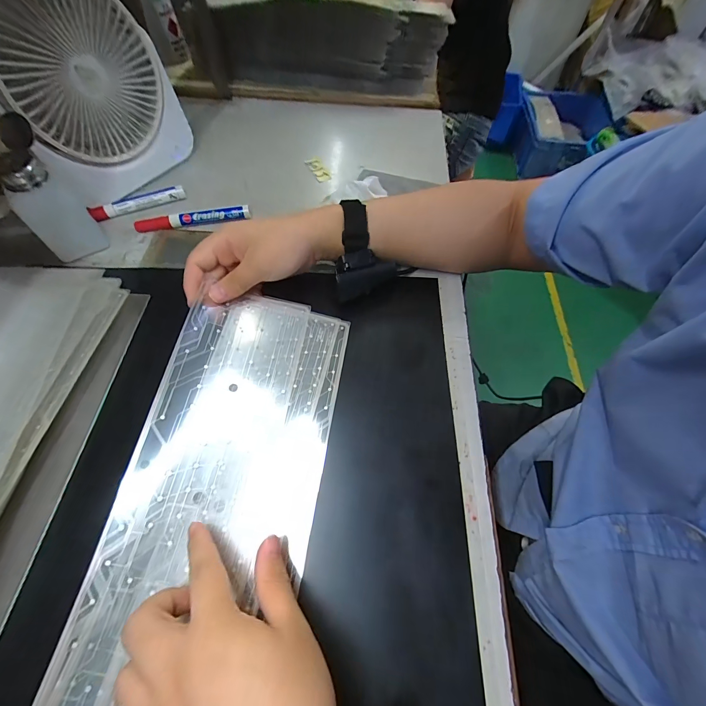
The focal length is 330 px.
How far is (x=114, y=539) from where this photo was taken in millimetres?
244

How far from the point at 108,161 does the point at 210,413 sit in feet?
1.203

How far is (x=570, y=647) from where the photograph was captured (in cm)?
34.9

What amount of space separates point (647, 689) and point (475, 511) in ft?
0.647

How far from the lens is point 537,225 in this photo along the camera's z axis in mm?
317

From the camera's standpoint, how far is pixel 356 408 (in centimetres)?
30.5

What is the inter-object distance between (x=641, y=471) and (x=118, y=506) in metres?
0.420

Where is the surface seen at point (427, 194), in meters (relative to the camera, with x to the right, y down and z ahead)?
(0.079, -0.167, 0.347)

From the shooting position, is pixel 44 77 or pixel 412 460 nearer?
pixel 412 460

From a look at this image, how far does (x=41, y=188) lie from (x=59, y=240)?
0.052 meters

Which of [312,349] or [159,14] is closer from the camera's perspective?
[312,349]

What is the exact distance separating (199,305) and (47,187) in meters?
0.217

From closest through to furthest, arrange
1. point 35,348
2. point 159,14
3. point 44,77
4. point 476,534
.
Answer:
point 476,534 → point 35,348 → point 44,77 → point 159,14

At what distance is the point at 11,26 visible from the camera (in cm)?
30.2

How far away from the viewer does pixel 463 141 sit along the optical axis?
1032mm

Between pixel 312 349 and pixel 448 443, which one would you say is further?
pixel 312 349

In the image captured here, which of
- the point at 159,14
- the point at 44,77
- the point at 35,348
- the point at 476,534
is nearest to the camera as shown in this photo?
the point at 476,534

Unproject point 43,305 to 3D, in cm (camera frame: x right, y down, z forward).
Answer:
(-28.7, -4.4, 30.5)

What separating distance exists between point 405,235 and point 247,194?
0.282 m

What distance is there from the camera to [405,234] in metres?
0.359

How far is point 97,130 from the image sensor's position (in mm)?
391

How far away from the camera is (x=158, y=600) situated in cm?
20.3

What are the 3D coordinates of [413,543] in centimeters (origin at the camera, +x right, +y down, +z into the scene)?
(4.7, 14.6, 25.3)
